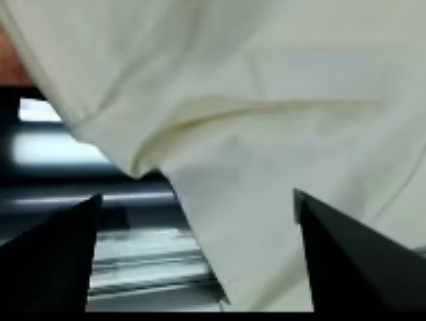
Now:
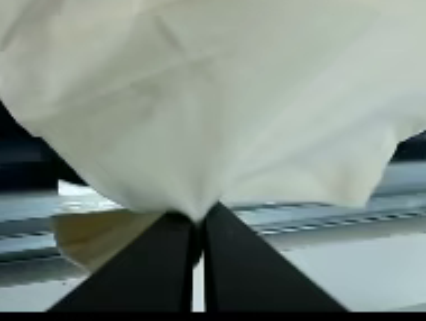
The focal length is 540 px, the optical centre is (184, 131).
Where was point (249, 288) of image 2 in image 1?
on the gripper
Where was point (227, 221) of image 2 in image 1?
on the gripper
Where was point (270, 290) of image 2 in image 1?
on the gripper
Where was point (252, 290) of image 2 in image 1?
on the gripper
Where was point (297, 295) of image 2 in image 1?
on the gripper
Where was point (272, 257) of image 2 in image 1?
on the gripper
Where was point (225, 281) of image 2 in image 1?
on the gripper
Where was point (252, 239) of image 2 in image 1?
on the gripper
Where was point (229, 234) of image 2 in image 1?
on the gripper
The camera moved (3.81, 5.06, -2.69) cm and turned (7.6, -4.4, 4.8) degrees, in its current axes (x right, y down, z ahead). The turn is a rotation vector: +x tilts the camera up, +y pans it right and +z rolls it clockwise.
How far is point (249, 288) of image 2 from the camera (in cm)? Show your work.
Match in image 1: it moves with the camera, so can't triangulate
Depth ≈ 11.5 cm
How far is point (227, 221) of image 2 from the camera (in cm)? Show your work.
Match in image 1: it moves with the camera, so can't triangulate
Depth ≈ 14.5 cm
